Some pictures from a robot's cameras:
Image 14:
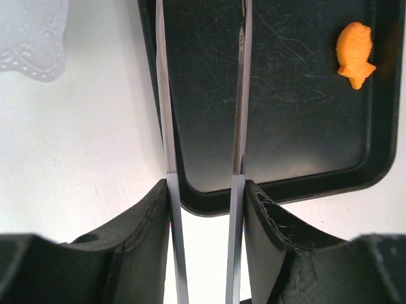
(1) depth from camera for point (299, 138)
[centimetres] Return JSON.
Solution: {"answer_cm": 29.4}
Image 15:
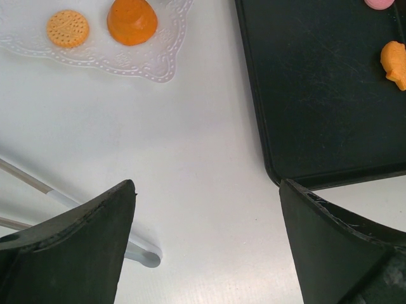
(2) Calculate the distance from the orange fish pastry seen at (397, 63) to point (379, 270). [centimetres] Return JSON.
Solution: {"answer_cm": 37.5}
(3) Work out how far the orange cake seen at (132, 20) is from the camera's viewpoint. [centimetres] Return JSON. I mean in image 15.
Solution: {"answer_cm": 32.5}
